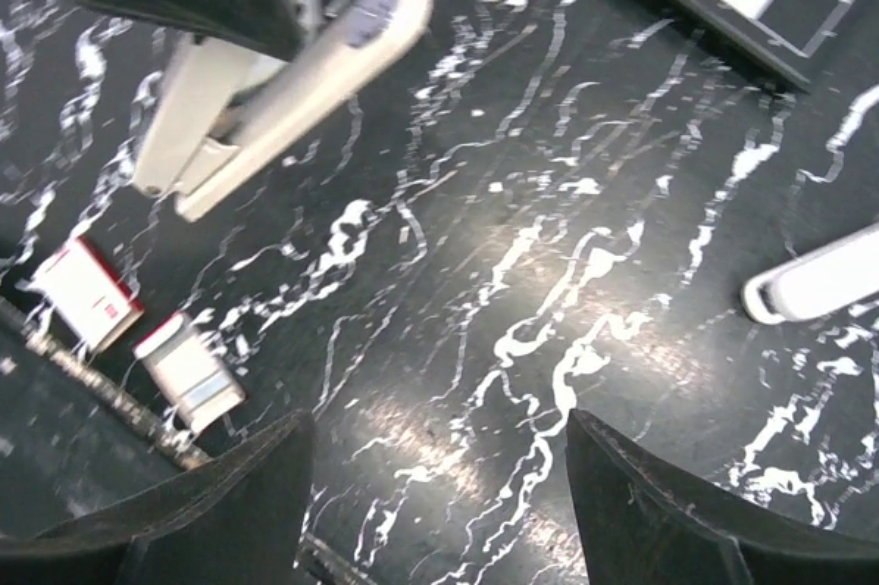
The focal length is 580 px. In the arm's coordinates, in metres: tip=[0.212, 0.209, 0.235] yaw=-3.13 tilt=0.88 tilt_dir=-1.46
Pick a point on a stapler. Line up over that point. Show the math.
Stapler: at (249, 80)
Spot straight below the gripper: (481, 380)
Offset right in the picture ≈ -0.089 m
Offset up in the picture ≈ 0.129 m
Picture right, in the arm's axes = (cos(yaw), sin(yaw)) = (cos(-3.13), sin(-3.13)) = (-1.000, -0.012)
Picture up, in the arm's axes = (-sin(yaw), cos(yaw)) = (0.012, -1.000)
Move = offset right · picture right + offset up · picture up = -0.089 · (-1.000, -0.012) + 0.129 · (0.012, -1.000) = (0.091, -0.128) m
New position = tip + move = (0.212, 0.209) + (0.091, -0.128) = (0.303, 0.081) m
Length of the move = √(0.091² + (-0.128)²) = 0.157 m
Already lined up (within 0.02 m)? 0.157 ≥ 0.02, so no
